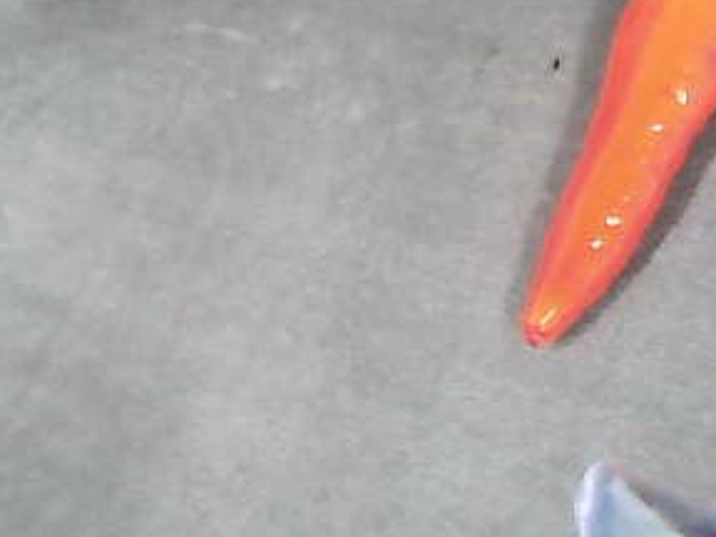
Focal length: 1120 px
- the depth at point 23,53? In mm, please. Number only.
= 504
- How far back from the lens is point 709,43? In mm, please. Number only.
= 374
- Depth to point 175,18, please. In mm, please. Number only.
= 485
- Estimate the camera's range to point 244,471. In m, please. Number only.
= 0.391
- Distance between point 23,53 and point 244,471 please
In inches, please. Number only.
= 9.2
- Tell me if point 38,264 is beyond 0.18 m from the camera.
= yes
